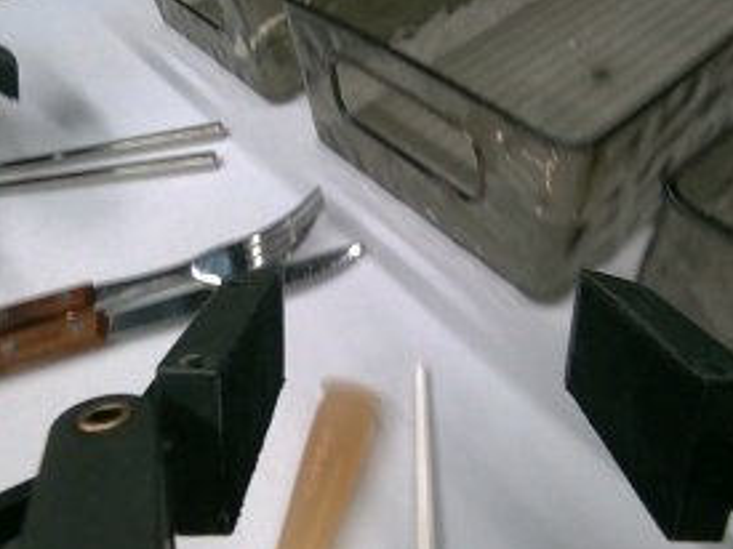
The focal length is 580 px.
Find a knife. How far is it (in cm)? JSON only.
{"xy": [38, 339], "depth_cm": 22.5}
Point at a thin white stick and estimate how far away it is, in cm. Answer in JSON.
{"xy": [422, 478], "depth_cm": 18.1}
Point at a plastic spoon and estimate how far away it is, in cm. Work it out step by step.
Position in the image: (323, 478)
Edges: (297, 479), (353, 496)
Size in the image = √((353 - 297)² + (496 - 479)²) = 59 px
Physical size ≈ 1.8 cm
Depth = focal length × physical size / size in the image = 580 × 1.8 / 59 = 17.7 cm
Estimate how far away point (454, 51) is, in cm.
32.1
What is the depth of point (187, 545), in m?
0.178
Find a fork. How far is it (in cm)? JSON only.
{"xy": [86, 305], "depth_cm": 23.5}
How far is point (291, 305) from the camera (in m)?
0.230
